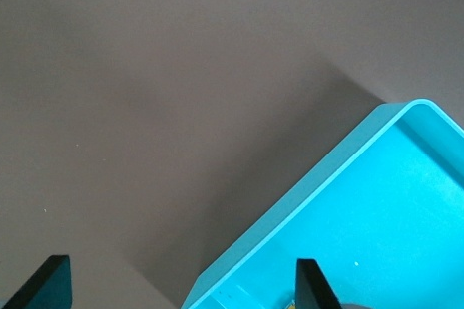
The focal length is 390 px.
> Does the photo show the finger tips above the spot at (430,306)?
yes
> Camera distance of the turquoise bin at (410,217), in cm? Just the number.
41.3
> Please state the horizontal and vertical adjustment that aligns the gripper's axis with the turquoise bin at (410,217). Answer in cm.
right 22.7, down 6.6
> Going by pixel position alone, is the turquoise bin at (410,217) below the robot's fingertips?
no
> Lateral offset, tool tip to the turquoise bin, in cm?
right 22.7
